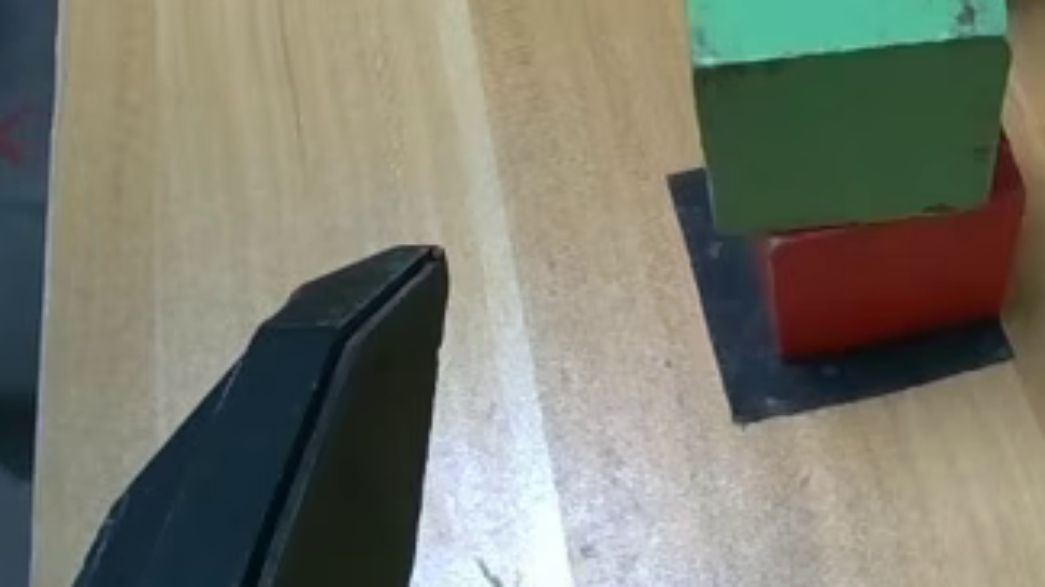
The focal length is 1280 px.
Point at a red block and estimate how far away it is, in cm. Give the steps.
Pixel: (843, 288)
Endpoints: (775, 321), (1021, 216)
Span in pixels = √((1021 - 775)² + (321 - 216)²) = 267 px
Actual span ≈ 4.2 cm
Depth = focal length · actual span / span in pixels = 1280 · 4.2 / 267 = 20.1 cm
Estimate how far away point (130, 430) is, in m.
0.23
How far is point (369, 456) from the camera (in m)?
0.10
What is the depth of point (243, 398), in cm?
9.4
